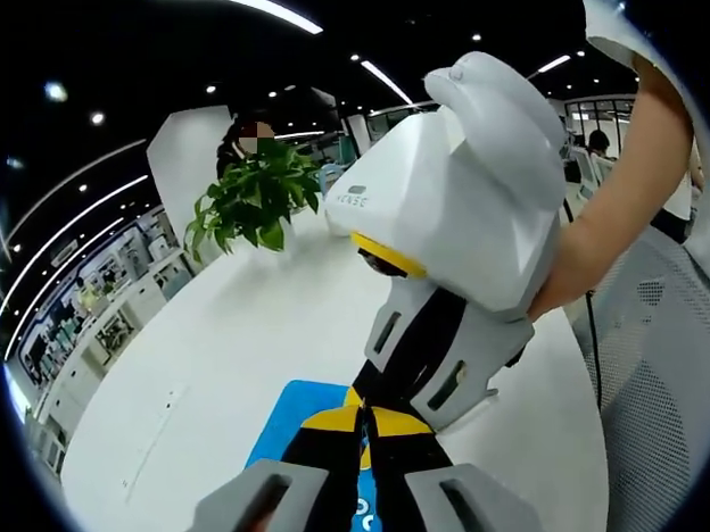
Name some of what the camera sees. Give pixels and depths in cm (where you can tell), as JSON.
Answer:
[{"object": "container", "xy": [289, 412], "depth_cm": 18.9}, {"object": "mesh chair", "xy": [663, 337]}]

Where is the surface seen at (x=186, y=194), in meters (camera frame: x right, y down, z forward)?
(-2.176, -0.968, 2.442)

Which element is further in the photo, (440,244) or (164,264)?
(164,264)

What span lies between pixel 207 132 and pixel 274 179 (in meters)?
3.181

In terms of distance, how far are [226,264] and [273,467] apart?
920 millimetres

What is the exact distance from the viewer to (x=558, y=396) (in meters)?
0.144

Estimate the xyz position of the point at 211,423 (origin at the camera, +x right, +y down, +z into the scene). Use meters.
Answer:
(-0.203, 0.207, 0.231)

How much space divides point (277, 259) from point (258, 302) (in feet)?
0.686

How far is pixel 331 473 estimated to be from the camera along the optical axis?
0.048m

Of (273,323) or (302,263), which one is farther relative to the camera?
(302,263)

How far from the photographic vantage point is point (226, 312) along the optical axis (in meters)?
0.498

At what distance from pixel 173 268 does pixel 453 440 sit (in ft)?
12.483

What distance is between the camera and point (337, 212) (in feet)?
0.244

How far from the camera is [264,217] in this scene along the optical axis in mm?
516

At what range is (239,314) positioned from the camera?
1.542 ft

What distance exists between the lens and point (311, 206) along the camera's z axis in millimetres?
606

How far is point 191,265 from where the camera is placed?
2.876 meters

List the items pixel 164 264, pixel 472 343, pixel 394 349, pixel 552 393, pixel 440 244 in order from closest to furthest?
pixel 440 244, pixel 472 343, pixel 394 349, pixel 552 393, pixel 164 264
